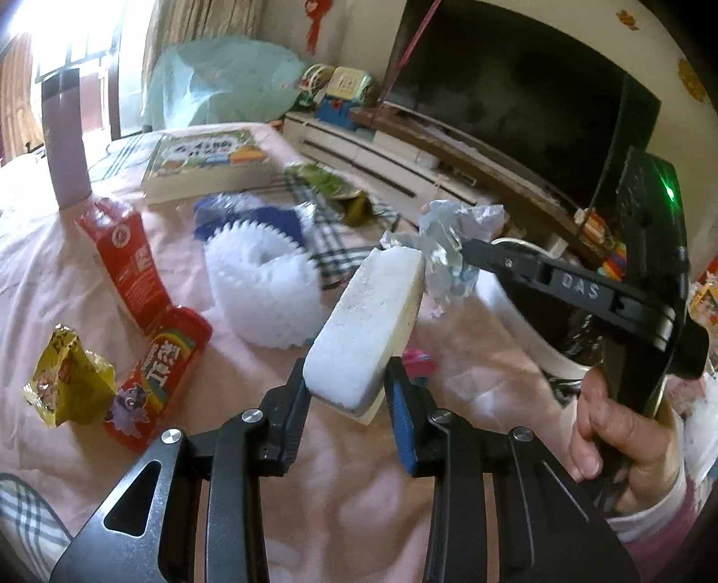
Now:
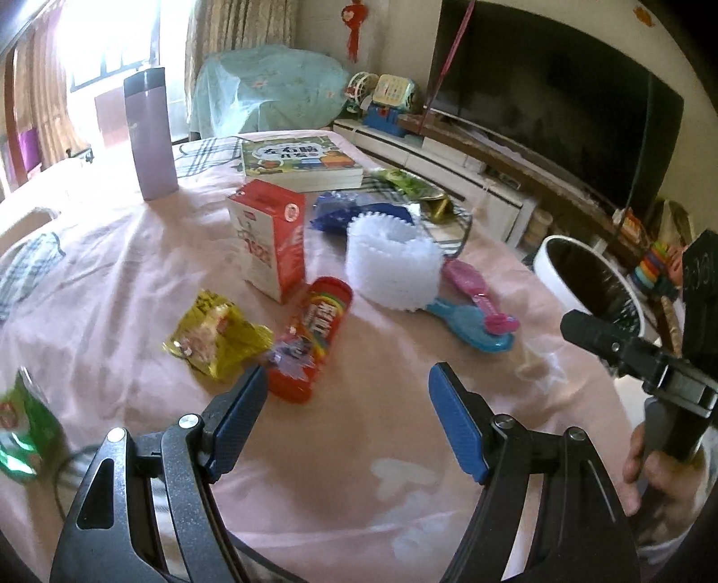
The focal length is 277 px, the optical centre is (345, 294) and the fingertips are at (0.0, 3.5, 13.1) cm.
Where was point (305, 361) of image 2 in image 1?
[139, 415]
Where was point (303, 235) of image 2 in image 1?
[151, 256]
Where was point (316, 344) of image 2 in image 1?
[152, 395]
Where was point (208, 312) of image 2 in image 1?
[60, 351]
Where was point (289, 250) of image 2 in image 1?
[138, 276]
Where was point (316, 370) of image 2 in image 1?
[152, 426]
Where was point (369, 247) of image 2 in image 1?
[218, 272]
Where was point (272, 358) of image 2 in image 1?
[112, 408]
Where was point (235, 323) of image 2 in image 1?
[79, 366]
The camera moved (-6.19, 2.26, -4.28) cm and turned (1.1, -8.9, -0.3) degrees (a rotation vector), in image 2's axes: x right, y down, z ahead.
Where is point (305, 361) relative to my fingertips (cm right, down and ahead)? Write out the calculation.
Same point in image 1: (139, 415)
Lens distortion: too large to triangulate
Depth ≈ 15.3 cm
Right of the camera = (x - centre x) · depth / focal length = (305 - 345) · 15.3 / 277 = -2.2 cm
Down from the camera = (y - centre y) · depth / focal length = (361 - 294) · 15.3 / 277 = 3.7 cm
From the fingertips = (right, down, depth) - fingertips = (-2.2, 3.7, 15.3) - (0.0, 3.5, 13.1) = (-2.2, 0.2, 2.2) cm
Between the fingers? no
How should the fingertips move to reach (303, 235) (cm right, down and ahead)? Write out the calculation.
Same point in image 1: (151, 256)
Lens distortion: too large to triangulate
Depth ≈ 18.8 cm
Right of the camera ≈ -3.0 cm
Down from the camera ≈ -4.1 cm
From the fingertips = (right, down, depth) - fingertips = (-3.0, -4.1, 18.8) - (0.0, 3.5, 13.1) = (-3.0, -7.6, 5.7) cm
Between the fingers? no
